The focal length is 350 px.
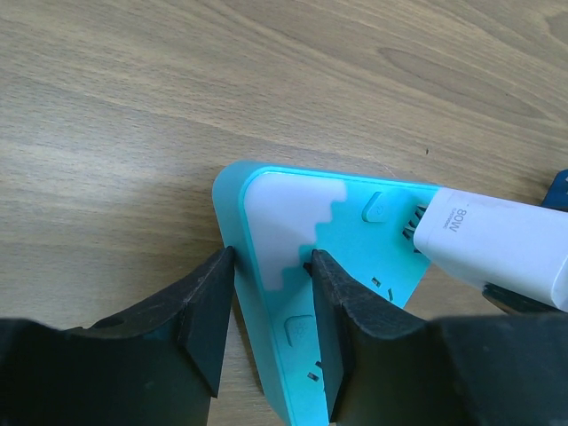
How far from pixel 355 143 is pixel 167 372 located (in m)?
0.168

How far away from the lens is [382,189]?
0.533ft

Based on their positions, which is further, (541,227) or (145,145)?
(145,145)

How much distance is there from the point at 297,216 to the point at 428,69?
0.491 ft

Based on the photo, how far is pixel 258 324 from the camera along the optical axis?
0.153 metres

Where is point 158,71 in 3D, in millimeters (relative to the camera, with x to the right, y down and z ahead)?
(-61, -70, 164)

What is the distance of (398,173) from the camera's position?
21.5cm

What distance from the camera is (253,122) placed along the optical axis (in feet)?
0.594

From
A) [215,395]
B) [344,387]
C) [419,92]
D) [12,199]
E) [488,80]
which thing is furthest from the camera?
[488,80]

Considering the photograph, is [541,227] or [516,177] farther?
[516,177]

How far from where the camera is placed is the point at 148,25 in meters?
0.161

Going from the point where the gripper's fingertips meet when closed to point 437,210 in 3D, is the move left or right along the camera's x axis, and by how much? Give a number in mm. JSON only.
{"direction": "right", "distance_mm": 71}

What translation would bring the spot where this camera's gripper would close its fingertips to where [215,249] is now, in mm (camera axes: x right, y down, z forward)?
(-30, 0, 28)

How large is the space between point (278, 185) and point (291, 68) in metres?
0.086

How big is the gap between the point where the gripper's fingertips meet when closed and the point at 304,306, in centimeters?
2.7

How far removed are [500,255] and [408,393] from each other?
4.13 inches

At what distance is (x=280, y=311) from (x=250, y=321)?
2.2cm

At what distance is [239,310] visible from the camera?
0.599 feet

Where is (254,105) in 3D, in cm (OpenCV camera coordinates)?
(-1.7, -5.9, 18.1)

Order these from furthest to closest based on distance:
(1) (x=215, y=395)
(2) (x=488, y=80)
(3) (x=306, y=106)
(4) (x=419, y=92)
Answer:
(2) (x=488, y=80), (4) (x=419, y=92), (3) (x=306, y=106), (1) (x=215, y=395)

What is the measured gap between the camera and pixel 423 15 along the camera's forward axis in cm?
21.7

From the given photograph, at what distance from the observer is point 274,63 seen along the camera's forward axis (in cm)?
18.4

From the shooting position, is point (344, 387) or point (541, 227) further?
point (541, 227)

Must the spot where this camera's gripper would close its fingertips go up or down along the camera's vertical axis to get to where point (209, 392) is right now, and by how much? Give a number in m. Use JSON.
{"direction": "down", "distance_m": 0.035}

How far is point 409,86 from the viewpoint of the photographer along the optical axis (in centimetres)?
21.6

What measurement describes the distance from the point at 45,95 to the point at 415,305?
0.231 metres

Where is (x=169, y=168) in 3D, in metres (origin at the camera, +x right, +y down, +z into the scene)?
(-0.057, -0.024, 0.167)
